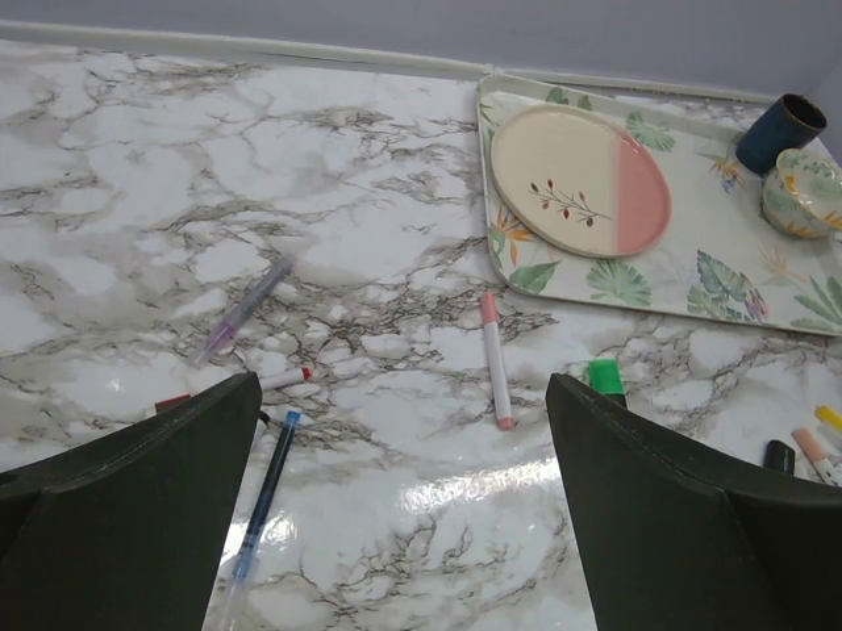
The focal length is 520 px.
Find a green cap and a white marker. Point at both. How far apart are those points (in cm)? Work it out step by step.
Green cap: at (607, 381), depth: about 44.3 cm
White marker: at (487, 301), depth: about 45.9 cm
Difference across the image: about 12.3 cm
Depth difference = 45.9 - 44.3 = 1.6 cm
Distance = sqrt(difference across the image^2 + depth difference^2) = sqrt(12.3^2 + 1.6^2) = 12.4 cm
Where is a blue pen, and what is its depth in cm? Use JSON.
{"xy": [234, 597], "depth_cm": 31.5}
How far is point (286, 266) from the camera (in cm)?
42.7
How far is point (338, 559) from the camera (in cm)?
34.0
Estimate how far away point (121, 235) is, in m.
0.409
